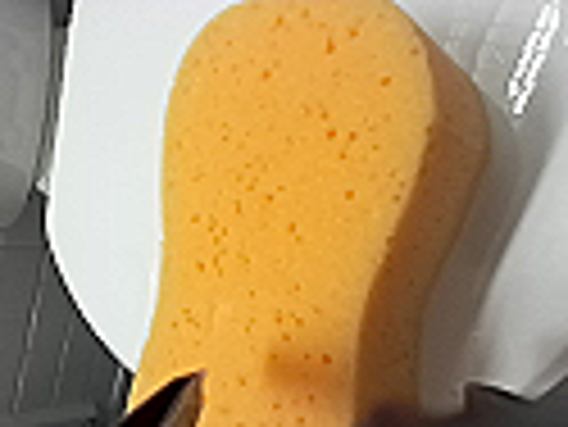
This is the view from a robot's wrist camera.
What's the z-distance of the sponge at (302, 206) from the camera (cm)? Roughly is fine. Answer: 13 centimeters
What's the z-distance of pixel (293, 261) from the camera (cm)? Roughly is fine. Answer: 13 centimeters
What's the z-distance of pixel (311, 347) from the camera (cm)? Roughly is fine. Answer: 12 centimeters
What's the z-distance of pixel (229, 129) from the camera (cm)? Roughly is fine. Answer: 15 centimeters
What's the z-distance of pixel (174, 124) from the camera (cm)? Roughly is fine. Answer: 17 centimeters
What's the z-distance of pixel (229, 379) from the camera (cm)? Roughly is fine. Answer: 14 centimeters
